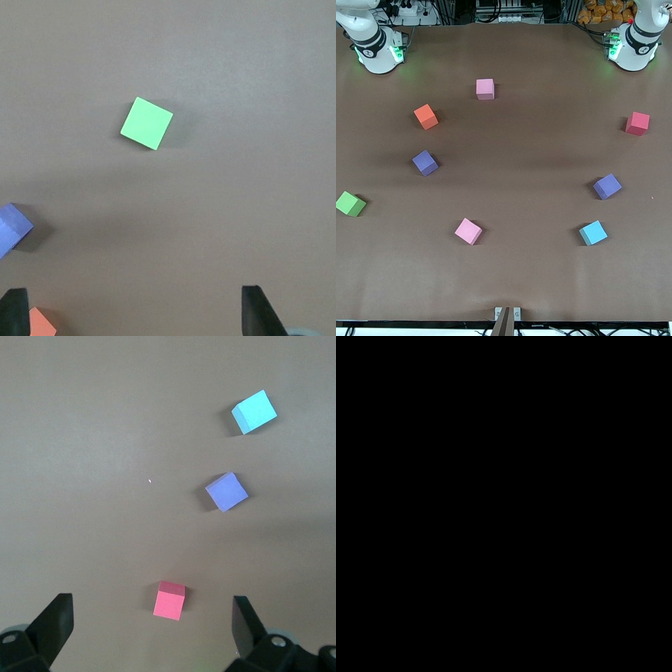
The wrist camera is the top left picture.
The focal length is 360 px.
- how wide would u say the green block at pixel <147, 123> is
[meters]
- My estimate is 0.063m.
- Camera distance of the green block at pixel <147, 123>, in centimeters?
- Looks like 54.0cm.
